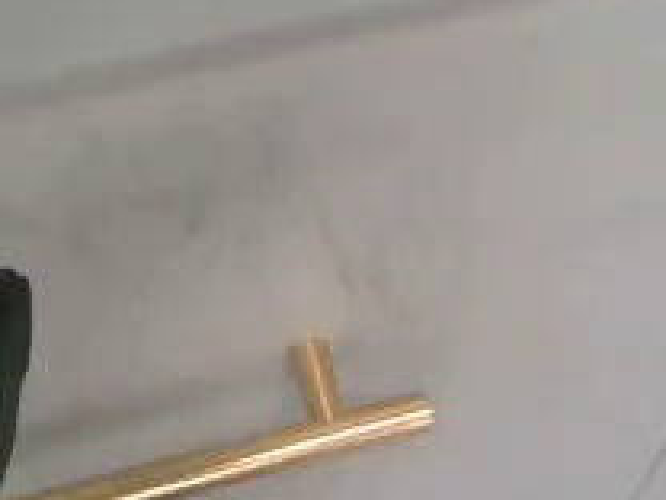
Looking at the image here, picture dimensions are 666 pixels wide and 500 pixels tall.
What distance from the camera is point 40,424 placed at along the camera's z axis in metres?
0.313

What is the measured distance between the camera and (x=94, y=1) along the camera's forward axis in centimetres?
19.8

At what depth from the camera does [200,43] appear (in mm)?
215

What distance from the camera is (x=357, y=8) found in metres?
0.221

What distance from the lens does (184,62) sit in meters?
0.218

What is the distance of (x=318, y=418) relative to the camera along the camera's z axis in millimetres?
345
